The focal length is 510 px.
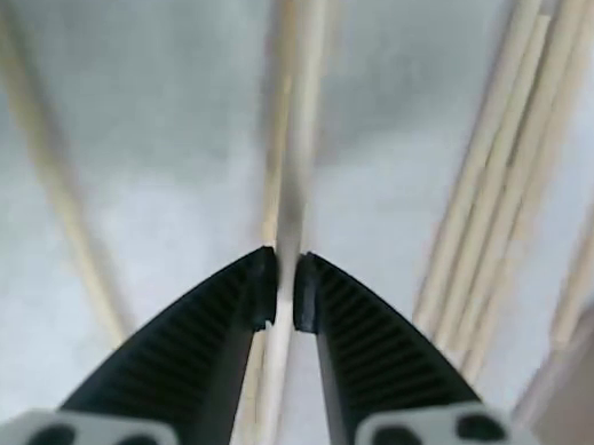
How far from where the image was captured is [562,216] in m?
0.165

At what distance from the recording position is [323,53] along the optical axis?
0.137 metres

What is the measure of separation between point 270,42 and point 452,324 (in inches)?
4.32

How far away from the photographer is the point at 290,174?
14.8 cm

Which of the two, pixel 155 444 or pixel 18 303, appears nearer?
pixel 155 444

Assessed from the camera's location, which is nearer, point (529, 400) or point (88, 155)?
point (88, 155)

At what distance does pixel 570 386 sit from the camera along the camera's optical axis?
185 millimetres

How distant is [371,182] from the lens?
0.153m

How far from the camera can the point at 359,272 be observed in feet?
0.542

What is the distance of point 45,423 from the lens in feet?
0.254

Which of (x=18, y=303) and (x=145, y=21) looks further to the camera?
(x=18, y=303)

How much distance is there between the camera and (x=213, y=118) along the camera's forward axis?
0.141 m

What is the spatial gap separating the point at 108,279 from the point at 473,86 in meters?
0.121

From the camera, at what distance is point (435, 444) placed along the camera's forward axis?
75 mm

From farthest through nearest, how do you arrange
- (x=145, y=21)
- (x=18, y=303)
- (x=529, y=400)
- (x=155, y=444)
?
(x=529, y=400) → (x=18, y=303) → (x=145, y=21) → (x=155, y=444)

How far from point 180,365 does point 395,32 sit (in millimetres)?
100

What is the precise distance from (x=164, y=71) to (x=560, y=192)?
12.5 centimetres

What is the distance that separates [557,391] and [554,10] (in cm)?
13.3

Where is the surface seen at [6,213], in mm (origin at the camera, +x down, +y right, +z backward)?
(-3, -80, -146)

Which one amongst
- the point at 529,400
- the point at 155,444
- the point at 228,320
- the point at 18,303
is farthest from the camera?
the point at 529,400

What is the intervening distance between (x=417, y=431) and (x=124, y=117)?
0.107 metres

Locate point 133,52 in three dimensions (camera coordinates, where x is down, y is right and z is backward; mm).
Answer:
(-44, -42, -133)

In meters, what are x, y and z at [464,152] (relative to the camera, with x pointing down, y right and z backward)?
(-0.021, 0.050, -0.153)
